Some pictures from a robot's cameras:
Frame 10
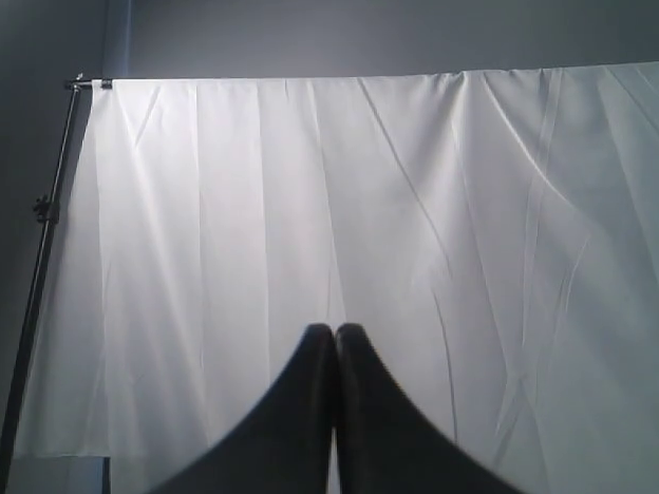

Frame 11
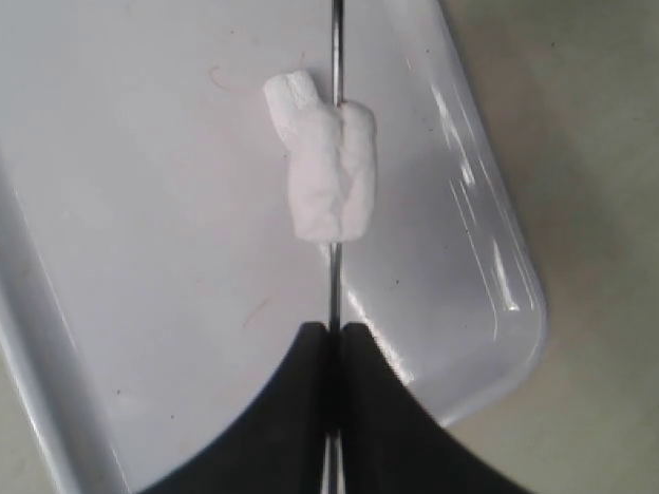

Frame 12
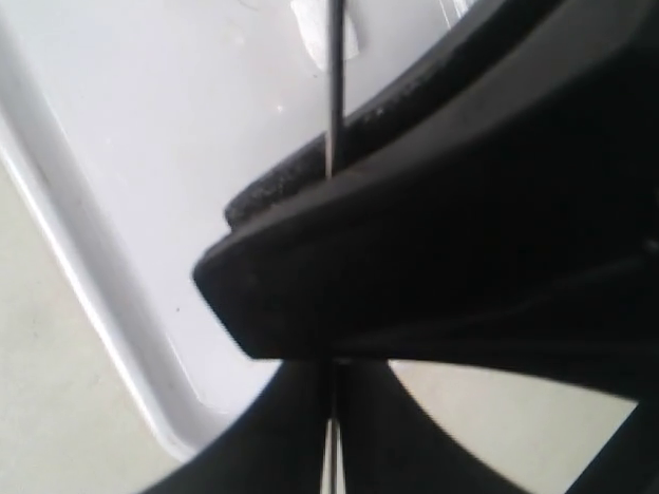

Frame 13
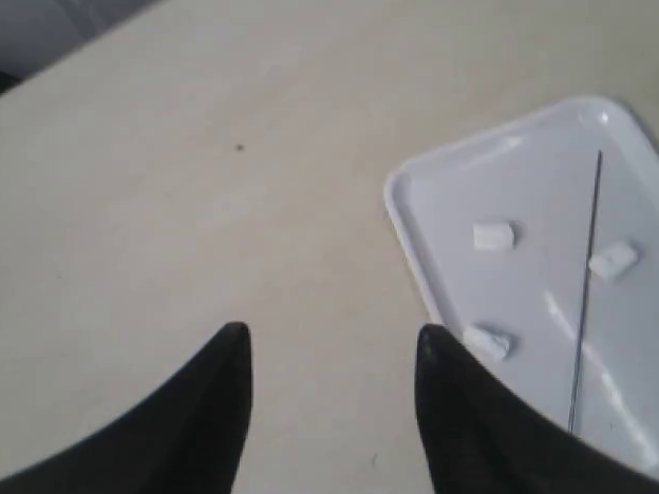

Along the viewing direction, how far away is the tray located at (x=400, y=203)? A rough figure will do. Maybe 41cm.
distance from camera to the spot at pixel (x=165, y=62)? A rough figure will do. Around 51cm.
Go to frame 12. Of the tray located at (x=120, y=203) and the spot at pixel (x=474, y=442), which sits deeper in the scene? My answer is the spot at pixel (x=474, y=442).
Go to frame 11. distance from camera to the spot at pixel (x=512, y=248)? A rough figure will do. I'd estimate 24cm.
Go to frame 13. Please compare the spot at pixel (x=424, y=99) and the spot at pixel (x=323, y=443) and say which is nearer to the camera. It's the spot at pixel (x=323, y=443).
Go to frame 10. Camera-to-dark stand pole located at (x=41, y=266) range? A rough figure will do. 89cm from the camera.
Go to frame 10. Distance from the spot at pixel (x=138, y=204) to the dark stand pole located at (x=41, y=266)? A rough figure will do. Straight line: 19cm.
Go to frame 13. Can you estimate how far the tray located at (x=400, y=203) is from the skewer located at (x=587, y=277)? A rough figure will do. 14cm
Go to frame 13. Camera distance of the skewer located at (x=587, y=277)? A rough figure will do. About 37cm from the camera.
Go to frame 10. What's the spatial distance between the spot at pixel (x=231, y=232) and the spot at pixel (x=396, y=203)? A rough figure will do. Around 29cm.
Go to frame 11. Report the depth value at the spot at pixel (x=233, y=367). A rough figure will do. Around 19cm.
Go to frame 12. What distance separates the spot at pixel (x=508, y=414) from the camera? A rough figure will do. Its depth is about 26cm.
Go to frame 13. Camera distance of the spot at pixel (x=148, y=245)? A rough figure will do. Approximately 44cm.
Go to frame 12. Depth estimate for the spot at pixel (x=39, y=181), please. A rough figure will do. I'd say 17cm.
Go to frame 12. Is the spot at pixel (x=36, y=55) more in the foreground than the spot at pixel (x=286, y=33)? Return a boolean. true
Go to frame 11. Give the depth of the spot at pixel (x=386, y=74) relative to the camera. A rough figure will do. Somewhere near 22cm.
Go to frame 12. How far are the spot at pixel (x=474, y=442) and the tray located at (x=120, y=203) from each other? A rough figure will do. ~19cm
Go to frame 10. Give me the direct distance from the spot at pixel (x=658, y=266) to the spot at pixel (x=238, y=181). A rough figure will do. Straight line: 73cm.
